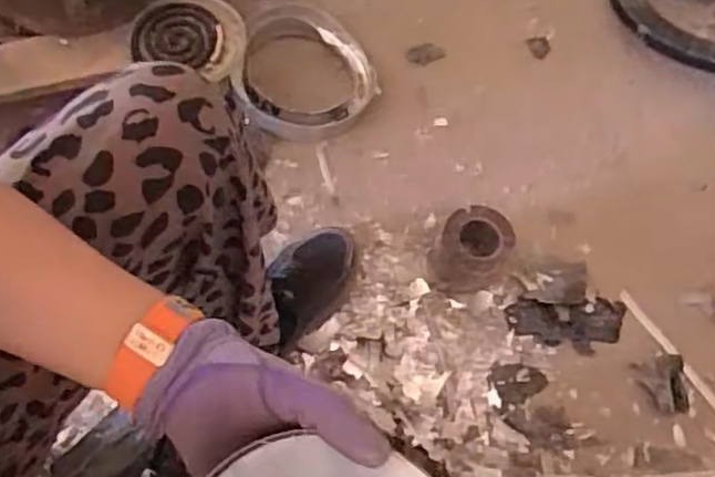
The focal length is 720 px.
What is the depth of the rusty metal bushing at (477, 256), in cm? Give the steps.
Edges: (472, 205), (472, 293)
Real size ≈ 10.9 cm
Size in pixels = 293 − 205 = 88 px
Distance from the camera = focal length × real size ÷ size in pixels = 720 × 10.9 ÷ 88 = 89.2 cm
